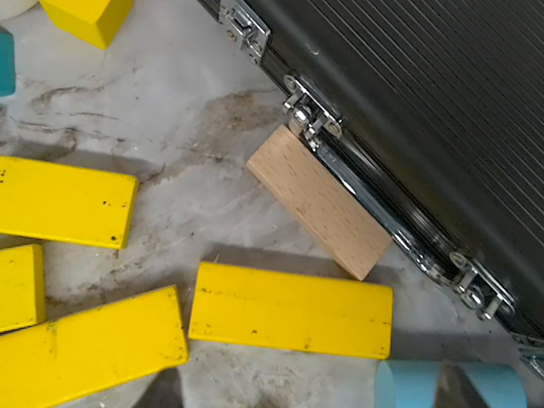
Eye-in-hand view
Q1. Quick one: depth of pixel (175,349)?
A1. 9.5 inches.

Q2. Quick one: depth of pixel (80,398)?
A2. 9.4 inches.

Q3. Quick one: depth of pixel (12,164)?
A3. 9.4 inches.

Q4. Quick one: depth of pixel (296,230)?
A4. 10.4 inches.

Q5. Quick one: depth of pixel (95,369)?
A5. 9.3 inches.

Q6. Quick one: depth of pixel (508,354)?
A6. 10.7 inches.

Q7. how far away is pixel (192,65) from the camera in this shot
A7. 10.5 inches.

